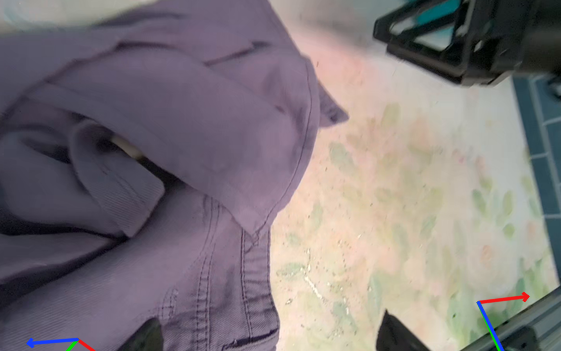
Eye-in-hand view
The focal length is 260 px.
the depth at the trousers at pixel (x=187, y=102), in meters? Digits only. 0.237
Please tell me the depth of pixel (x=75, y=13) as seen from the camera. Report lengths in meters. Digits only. 0.229
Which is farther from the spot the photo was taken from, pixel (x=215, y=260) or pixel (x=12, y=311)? pixel (x=215, y=260)
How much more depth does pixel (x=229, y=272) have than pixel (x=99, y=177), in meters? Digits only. 0.066
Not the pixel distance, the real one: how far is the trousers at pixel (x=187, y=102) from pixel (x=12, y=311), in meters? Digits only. 0.178
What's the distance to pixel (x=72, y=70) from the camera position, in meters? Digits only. 0.200
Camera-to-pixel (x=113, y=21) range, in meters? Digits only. 0.239
